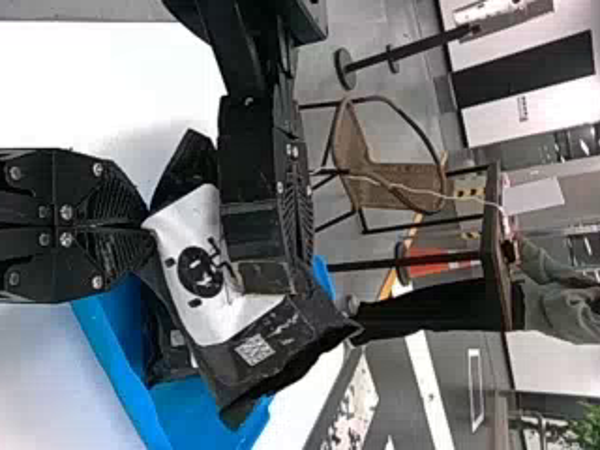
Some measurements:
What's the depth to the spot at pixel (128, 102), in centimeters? approximately 39.7 cm
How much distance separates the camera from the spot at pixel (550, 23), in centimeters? approximately 522.2 cm
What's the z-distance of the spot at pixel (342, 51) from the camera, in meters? approximately 3.065 m
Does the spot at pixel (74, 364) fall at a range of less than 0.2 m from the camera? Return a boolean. false
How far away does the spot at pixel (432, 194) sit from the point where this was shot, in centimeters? approximately 180.0 cm
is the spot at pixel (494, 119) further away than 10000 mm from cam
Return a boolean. false
